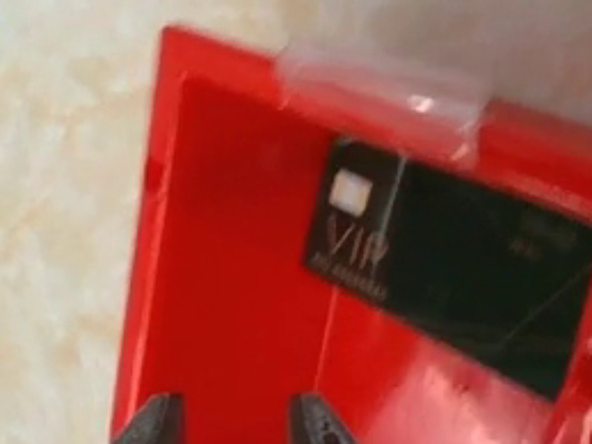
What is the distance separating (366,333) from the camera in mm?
291

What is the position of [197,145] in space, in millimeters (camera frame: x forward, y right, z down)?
(231, -23, -18)

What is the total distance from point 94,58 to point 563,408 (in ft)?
0.79

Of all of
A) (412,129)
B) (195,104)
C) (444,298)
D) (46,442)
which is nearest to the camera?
(412,129)

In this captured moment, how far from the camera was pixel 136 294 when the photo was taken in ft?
0.80

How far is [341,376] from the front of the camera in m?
0.30

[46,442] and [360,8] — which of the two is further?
[46,442]

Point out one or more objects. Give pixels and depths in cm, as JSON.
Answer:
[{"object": "bin", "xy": [252, 312], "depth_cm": 26.8}, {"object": "glossy black card", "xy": [453, 264], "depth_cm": 24.9}]

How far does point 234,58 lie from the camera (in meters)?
0.21

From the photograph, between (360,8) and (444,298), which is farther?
(360,8)

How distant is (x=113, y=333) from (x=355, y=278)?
5.66 inches

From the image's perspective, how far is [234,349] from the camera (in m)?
0.27

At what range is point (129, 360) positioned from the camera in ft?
0.81

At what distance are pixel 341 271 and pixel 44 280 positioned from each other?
0.17m

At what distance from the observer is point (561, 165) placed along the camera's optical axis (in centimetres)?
17.0

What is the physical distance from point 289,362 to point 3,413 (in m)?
0.21

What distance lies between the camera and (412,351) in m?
0.28

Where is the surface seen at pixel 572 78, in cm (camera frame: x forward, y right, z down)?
(24.9, 6.8, -3.5)
